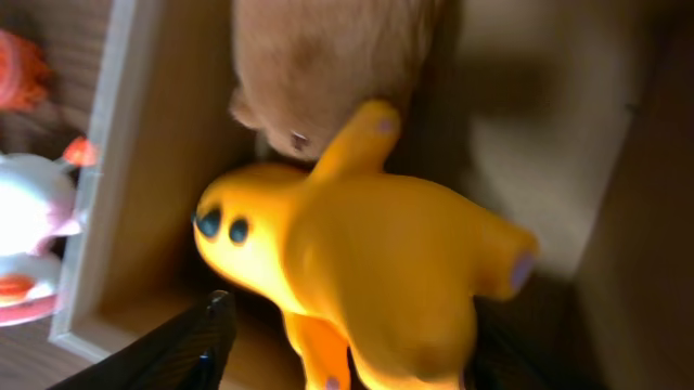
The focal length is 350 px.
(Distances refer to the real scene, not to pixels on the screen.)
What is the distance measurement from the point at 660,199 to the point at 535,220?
53 mm

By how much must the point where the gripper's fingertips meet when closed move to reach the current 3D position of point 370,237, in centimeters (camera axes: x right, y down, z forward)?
(0.7, -2.3, -0.2)

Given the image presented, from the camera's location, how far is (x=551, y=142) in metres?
0.173

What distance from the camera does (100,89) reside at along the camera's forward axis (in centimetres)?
22.8

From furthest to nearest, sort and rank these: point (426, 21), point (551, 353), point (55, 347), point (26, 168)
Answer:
point (55, 347), point (26, 168), point (551, 353), point (426, 21)

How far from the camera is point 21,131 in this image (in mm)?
244

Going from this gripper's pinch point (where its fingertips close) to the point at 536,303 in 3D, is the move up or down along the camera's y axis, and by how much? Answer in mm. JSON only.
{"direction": "down", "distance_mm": 22}

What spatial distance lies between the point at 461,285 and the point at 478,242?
0.57 inches

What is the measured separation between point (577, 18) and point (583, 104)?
41 mm

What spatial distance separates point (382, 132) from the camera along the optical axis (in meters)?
0.114

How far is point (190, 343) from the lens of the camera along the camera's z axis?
73 millimetres

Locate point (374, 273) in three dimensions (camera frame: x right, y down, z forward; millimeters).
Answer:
(8, 20, 89)

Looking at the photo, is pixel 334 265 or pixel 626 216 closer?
pixel 334 265

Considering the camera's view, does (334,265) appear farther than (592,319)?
No

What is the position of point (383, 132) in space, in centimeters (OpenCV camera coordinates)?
(1.3, -2.0, 11.4)

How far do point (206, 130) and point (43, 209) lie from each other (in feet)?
0.440

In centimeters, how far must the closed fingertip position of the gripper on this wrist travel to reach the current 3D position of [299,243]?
2.4

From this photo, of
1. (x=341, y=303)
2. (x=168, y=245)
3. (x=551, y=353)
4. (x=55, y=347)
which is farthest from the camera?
(x=55, y=347)

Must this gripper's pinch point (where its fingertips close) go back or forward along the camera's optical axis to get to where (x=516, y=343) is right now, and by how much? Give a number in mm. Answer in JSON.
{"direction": "back", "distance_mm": 25}

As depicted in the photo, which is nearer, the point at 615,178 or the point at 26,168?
the point at 615,178

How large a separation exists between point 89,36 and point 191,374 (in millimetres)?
248

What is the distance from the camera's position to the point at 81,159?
0.728 ft

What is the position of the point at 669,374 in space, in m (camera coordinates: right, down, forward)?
(0.096, 0.053, 0.103)

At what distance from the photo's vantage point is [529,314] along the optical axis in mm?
179

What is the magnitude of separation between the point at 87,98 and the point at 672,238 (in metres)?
0.312

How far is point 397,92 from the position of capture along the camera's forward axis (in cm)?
12.9

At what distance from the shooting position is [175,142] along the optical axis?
0.132 meters
